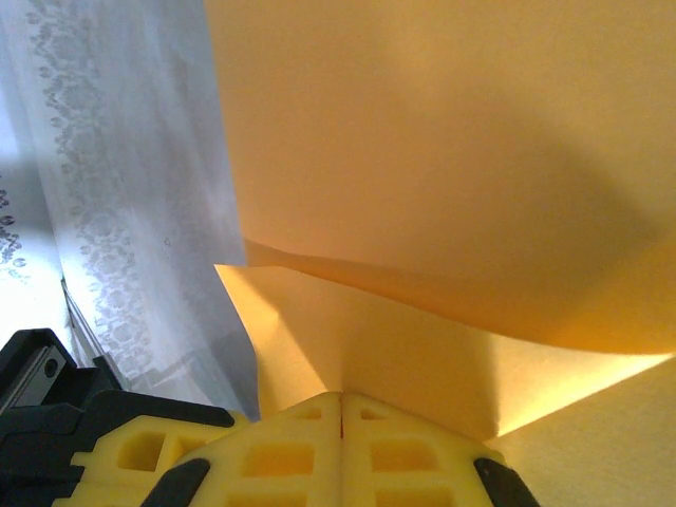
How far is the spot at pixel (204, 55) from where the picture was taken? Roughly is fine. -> 11 cm.
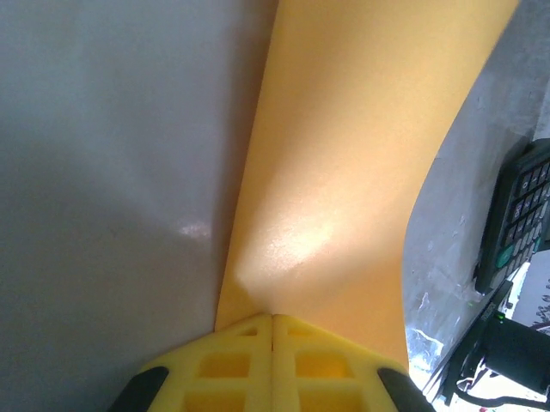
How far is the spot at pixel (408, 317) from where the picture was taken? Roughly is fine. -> 19 cm.
